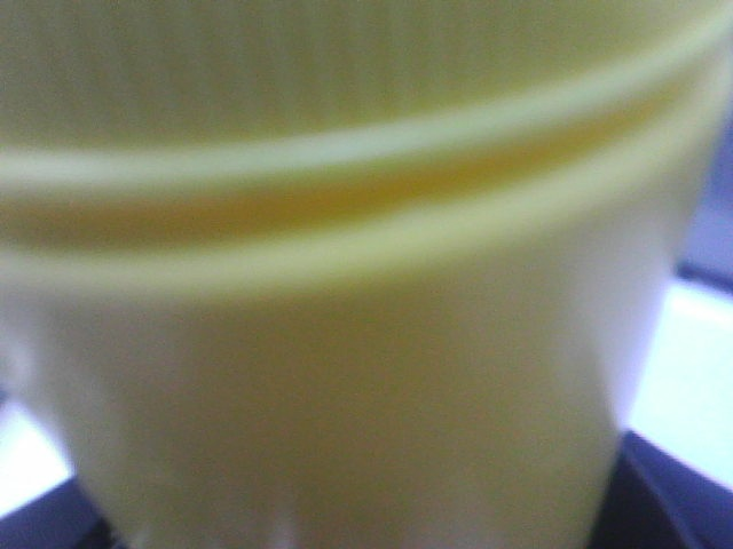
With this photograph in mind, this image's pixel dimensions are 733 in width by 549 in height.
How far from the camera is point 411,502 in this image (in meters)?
0.131

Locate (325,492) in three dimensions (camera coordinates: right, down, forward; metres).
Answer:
(-0.006, 0.038, 0.093)

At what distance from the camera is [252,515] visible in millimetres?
68

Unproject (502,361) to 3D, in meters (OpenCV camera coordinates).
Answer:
(0.067, 0.049, 0.273)

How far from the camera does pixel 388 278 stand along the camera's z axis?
297mm

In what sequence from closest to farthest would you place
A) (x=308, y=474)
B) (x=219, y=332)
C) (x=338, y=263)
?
1. (x=308, y=474)
2. (x=219, y=332)
3. (x=338, y=263)

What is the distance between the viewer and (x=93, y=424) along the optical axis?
0.848 feet

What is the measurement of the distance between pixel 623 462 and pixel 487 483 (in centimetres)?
3.7

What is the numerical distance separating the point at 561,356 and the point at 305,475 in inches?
9.71

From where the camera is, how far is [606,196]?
1.232 ft

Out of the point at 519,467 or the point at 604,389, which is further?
the point at 604,389

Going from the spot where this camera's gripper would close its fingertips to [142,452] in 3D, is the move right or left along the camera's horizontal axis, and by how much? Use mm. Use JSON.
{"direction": "left", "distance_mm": 97}

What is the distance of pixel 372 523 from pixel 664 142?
37.1 centimetres

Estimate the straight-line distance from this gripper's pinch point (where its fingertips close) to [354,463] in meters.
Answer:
0.097

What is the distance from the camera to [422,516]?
0.310 feet

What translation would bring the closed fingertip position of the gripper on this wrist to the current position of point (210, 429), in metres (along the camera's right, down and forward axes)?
(-0.069, 0.041, 0.129)

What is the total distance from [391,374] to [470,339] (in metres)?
0.046

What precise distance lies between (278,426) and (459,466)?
177mm

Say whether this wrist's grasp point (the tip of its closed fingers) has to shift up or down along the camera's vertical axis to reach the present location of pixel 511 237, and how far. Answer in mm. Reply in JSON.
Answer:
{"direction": "up", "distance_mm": 46}

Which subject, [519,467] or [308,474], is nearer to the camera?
[308,474]

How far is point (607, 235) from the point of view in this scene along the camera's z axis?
36.7 cm

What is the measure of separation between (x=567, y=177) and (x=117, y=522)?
31.7 cm

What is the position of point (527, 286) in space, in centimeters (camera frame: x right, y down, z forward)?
(9.0, 1.4, 30.9)

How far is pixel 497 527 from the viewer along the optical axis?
64 millimetres

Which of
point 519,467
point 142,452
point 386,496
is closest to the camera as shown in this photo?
point 519,467

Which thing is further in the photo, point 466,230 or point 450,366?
point 466,230

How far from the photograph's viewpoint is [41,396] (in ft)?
0.902
